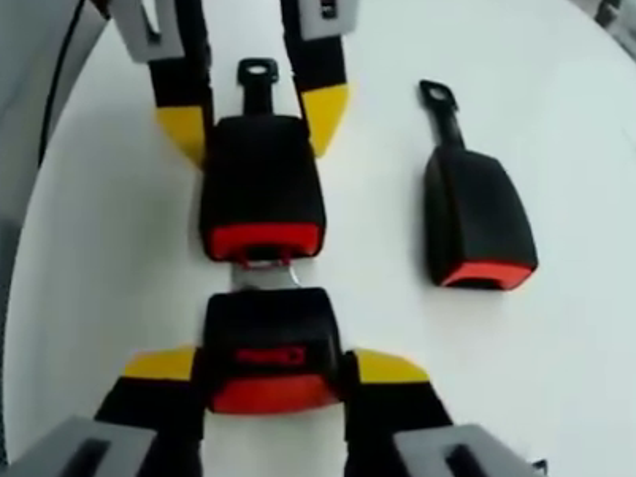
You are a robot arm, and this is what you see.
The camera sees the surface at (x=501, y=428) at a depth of 126 mm.
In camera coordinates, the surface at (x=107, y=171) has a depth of 157 mm.
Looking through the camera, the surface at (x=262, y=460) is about 111 mm away.
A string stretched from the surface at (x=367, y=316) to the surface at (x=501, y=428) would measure 94 mm.
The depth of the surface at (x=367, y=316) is 144 mm.
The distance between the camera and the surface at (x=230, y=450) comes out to 110 mm.
